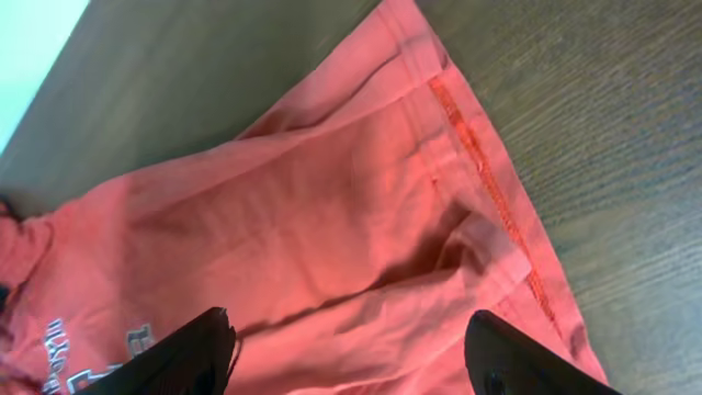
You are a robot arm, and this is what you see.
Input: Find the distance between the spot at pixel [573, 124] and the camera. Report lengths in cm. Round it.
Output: Approximately 18 centimeters.
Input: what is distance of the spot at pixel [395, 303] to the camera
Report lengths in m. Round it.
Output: Approximately 0.21 meters.
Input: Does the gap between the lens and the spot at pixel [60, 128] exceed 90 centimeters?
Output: No.
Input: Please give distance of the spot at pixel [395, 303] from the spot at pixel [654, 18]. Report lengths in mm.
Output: Approximately 192 millimeters.
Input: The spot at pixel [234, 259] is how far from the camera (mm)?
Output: Approximately 287 millimeters.
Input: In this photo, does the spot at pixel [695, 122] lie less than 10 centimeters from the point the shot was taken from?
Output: No.
